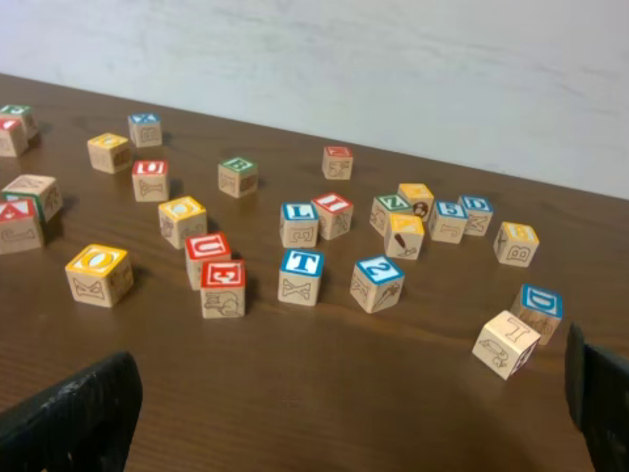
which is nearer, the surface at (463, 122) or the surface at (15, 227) The surface at (15, 227)
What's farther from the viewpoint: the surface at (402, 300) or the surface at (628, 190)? The surface at (628, 190)
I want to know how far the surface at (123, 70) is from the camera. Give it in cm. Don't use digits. Sixty-three centimetres
